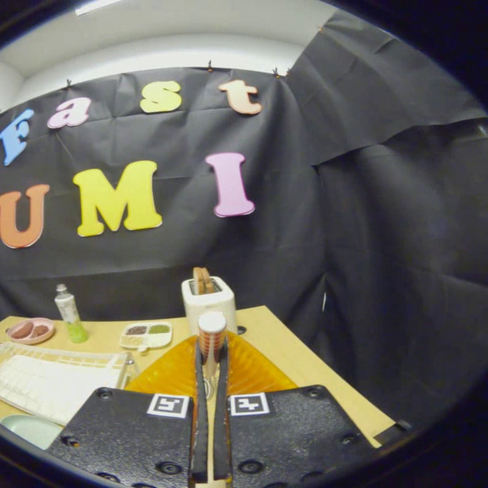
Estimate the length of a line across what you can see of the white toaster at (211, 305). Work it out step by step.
Real size ≈ 12.5 cm
Edges: (185, 309), (234, 302)
Size in the image = sqrt((234 - 185)^2 + (309 - 302)^2) = 49 px
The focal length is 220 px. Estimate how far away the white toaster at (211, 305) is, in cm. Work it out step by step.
Depth = focal length * real size / size in the image = 220 * 12.5 / 49 = 56.1 cm
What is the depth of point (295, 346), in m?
0.483
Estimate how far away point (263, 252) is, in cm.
89.9
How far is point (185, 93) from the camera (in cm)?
76.9
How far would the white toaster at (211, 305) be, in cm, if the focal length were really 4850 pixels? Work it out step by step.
Depth = focal length * real size / size in the image = 4850 * 12.5 / 49 = 1237.2 cm
